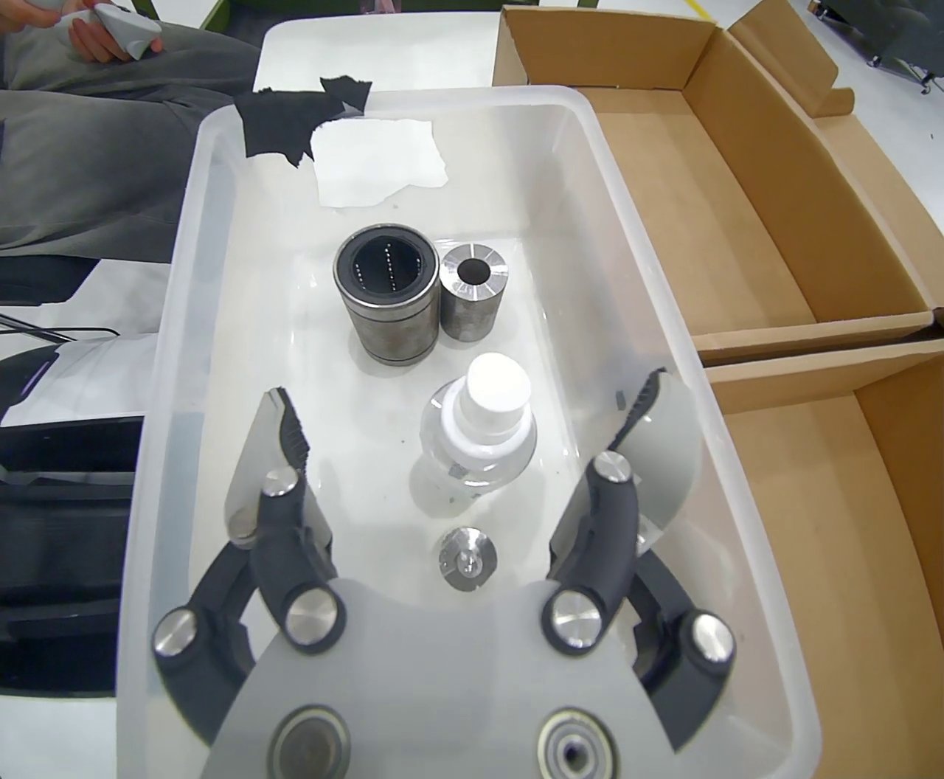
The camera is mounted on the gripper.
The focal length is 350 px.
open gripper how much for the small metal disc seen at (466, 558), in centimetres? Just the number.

3.1

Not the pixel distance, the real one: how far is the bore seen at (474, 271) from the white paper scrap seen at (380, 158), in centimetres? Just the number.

8.4

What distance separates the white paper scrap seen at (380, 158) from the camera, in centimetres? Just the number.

19.8

